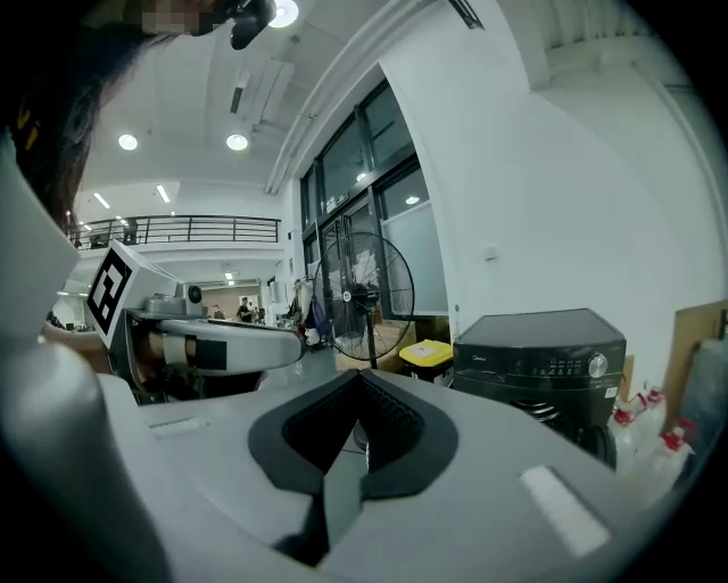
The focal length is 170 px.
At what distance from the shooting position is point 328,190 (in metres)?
3.497

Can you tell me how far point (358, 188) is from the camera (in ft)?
7.835

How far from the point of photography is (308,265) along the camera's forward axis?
13.727 feet

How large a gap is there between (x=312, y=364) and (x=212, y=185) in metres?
5.630

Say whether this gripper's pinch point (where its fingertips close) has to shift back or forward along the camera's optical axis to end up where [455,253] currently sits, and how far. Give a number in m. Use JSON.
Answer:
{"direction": "forward", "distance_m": 1.134}

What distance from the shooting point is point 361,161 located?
2.592 metres

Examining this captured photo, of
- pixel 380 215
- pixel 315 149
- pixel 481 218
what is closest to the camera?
pixel 481 218

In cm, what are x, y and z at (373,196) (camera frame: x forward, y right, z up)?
(225.3, 17.5, 126.4)

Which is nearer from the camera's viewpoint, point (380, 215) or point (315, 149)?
point (380, 215)

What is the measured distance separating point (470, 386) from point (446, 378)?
2.323ft

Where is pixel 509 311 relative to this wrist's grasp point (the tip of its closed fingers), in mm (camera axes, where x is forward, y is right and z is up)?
(853, 1012, -115)

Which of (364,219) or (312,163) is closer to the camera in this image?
(364,219)

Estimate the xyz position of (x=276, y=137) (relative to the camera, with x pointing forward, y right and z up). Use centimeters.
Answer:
(324.5, -209.6, 372.5)

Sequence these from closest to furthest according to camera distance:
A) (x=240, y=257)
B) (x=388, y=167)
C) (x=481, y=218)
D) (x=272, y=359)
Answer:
(x=272, y=359)
(x=481, y=218)
(x=388, y=167)
(x=240, y=257)

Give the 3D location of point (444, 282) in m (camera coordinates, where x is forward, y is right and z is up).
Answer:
(1.683, 0.857, 0.039)

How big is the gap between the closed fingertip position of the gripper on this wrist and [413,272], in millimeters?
1964

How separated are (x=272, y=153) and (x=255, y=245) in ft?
8.515

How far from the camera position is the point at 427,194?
177.9cm

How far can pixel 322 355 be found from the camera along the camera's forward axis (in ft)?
9.380

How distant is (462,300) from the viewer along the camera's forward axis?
122.6 cm

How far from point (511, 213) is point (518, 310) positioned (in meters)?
0.646

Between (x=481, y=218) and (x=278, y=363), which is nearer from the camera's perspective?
(x=278, y=363)

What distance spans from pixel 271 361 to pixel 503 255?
1364 mm

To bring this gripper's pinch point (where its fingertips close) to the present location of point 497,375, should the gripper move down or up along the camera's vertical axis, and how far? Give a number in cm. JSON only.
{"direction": "down", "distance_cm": 23.8}

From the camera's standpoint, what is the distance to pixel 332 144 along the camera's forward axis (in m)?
3.225

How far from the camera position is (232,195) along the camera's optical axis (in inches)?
160.02

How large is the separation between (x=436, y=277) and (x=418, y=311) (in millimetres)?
461
